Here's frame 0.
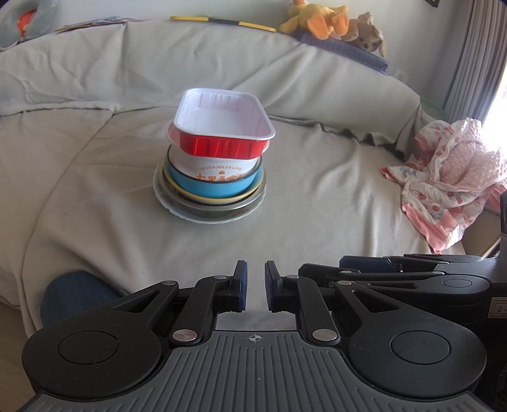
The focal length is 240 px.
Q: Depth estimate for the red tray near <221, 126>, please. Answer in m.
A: about 0.348 m
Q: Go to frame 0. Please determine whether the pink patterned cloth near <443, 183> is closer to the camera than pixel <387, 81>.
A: yes
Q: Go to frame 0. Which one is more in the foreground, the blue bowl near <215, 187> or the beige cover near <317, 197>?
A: the blue bowl
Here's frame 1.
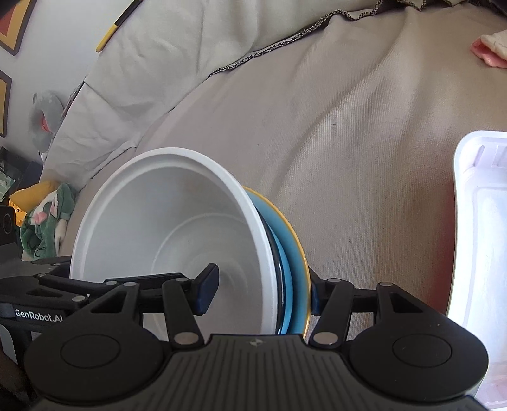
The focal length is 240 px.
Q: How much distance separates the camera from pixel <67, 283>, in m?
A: about 0.096 m
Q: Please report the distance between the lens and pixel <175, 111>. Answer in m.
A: about 0.461 m
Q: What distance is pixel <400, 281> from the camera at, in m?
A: about 0.131 m
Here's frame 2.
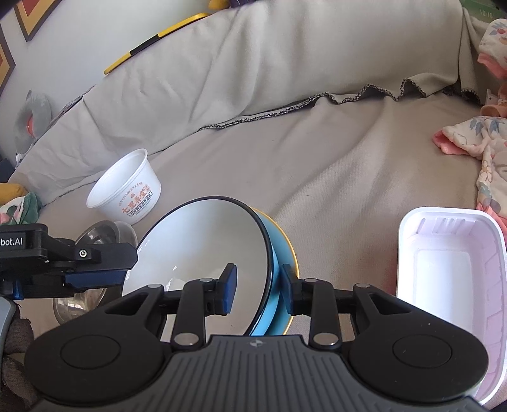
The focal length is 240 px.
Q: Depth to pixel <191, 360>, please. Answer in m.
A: about 0.047 m
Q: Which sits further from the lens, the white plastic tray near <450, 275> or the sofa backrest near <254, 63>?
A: the sofa backrest
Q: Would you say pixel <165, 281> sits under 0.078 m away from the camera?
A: no
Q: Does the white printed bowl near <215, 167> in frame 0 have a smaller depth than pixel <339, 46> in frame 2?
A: yes
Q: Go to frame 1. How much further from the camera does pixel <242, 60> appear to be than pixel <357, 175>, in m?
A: about 0.231 m
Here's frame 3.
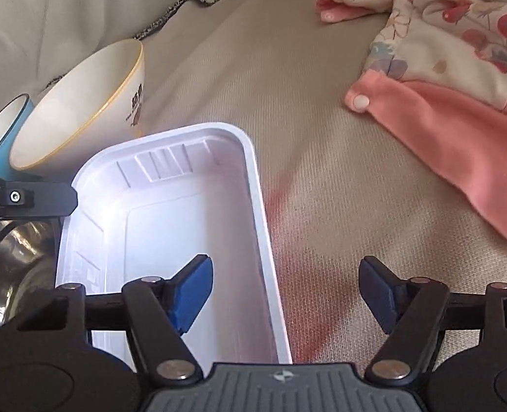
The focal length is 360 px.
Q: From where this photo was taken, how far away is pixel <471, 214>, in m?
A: about 0.155 m
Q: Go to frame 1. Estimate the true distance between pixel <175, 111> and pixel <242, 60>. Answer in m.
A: about 0.181 m
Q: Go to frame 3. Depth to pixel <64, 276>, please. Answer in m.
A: about 0.174 m
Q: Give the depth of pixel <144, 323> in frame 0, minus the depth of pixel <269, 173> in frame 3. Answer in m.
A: -0.161 m
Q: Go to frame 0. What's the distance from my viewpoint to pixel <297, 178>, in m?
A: about 0.495 m
